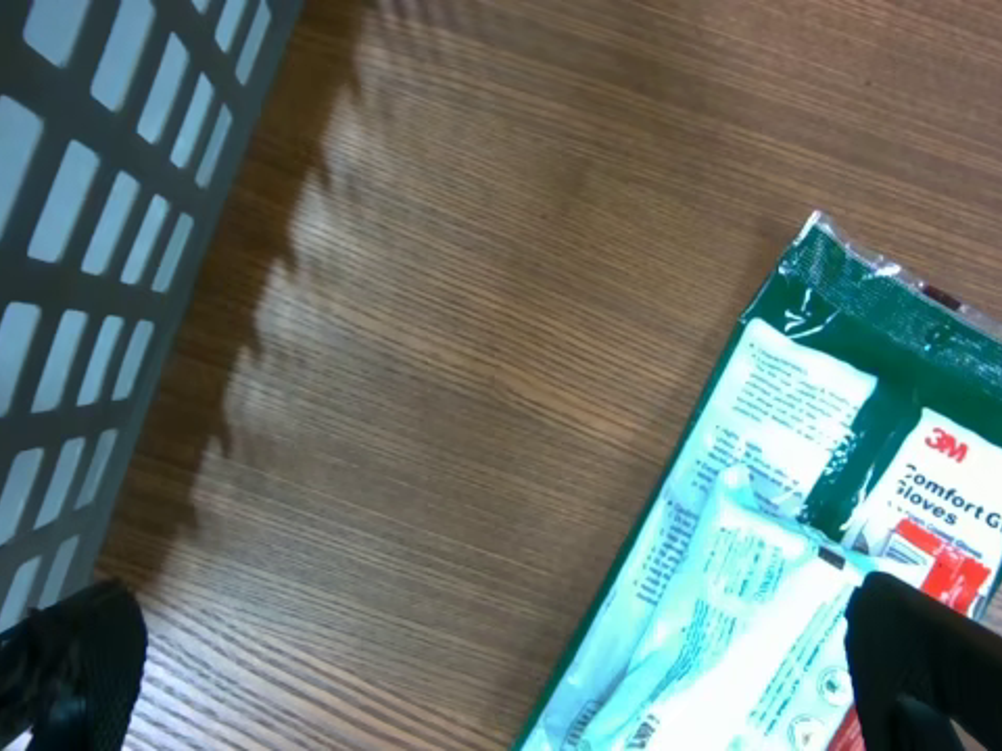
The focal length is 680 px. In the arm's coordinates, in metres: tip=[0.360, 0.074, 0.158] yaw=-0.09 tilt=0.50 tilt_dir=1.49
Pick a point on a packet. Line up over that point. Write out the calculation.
Packet: at (896, 420)
Where the gripper would land: (495, 481)
Offset right in the image ~ 0.150 m
Offset up in the image ~ 0.026 m
Image right, in the arm's axes = (cos(yaw), sin(yaw)) = (cos(-0.09), sin(-0.09)) = (0.996, -0.090)
Image up, in the arm's axes = (-sin(yaw), cos(yaw)) = (0.090, 0.996)
Move = offset right * image right + offset up * image up = 0.150 * (0.996, -0.090) + 0.026 * (0.090, 0.996) = (0.152, 0.012) m
Target = tip + move = (0.360, 0.074) + (0.152, 0.012) = (0.512, 0.086) m
Distance to move = sqrt(0.152**2 + 0.012**2) = 0.152 m
Lined up before the move (within 0.02 m)? 0.152 >= 0.02, so no
